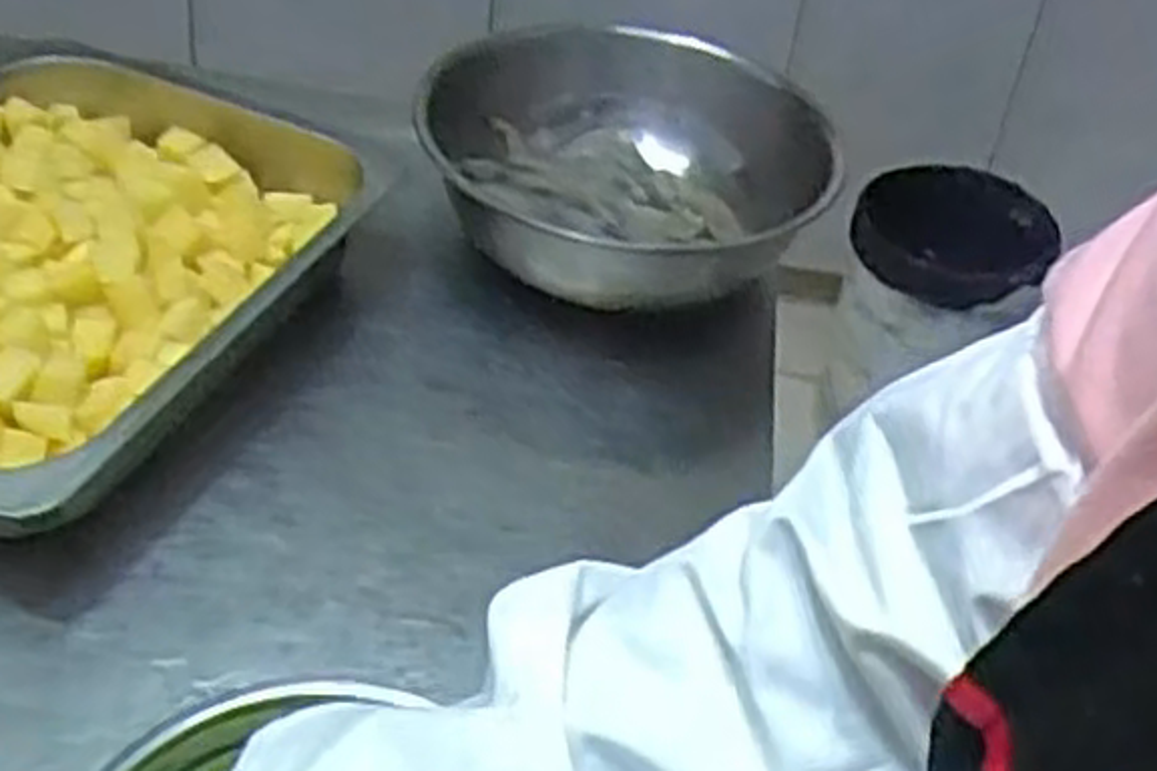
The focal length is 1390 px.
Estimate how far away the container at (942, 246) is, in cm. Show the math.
Endpoints: (849, 237), (1061, 237)
Real span ≈ 26.6 cm
Span in pixels = 1061 − 849 = 212 px
Depth = focal length × real span ÷ span in pixels = 1390 × 26.6 ÷ 212 = 174.4 cm
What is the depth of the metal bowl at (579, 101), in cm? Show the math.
Endpoints: (420, 144), (840, 144)
Real span ≈ 25.5 cm
Span in pixels = 840 − 420 = 420 px
Depth = focal length × real span ÷ span in pixels = 1390 × 25.5 ÷ 420 = 84.4 cm
